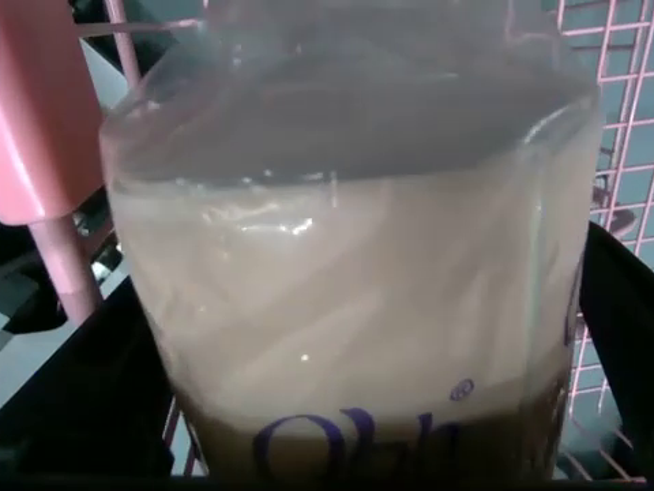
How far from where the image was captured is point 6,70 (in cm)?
7.3

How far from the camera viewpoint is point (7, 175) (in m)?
0.08

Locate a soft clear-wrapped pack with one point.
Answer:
[352,246]

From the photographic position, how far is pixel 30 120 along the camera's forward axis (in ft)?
0.25

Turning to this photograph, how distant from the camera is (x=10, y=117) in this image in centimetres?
7.5

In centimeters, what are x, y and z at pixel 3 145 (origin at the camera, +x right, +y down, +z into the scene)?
(-5.3, -1.7, 7.5)

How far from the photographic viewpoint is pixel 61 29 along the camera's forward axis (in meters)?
0.08

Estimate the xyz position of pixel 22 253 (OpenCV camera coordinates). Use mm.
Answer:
(-375, 9, 564)

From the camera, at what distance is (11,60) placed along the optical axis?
2.89 inches

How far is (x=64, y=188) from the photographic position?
0.08m

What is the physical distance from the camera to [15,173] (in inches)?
3.04
